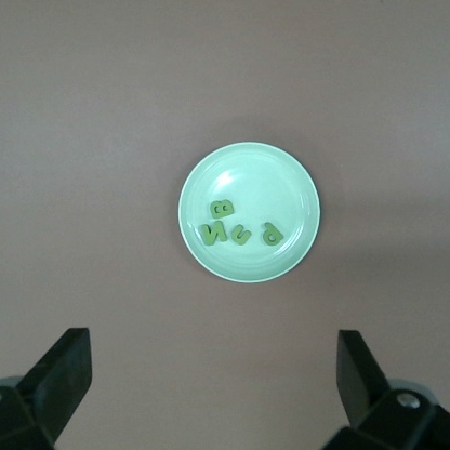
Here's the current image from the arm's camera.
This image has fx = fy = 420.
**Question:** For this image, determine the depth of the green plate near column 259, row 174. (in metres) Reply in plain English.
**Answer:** Along the camera's viewing axis, the green plate near column 259, row 174 is 0.613 m out.

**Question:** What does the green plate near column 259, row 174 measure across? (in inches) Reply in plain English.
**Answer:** The real-world width of the green plate near column 259, row 174 is close to 7.9 in.

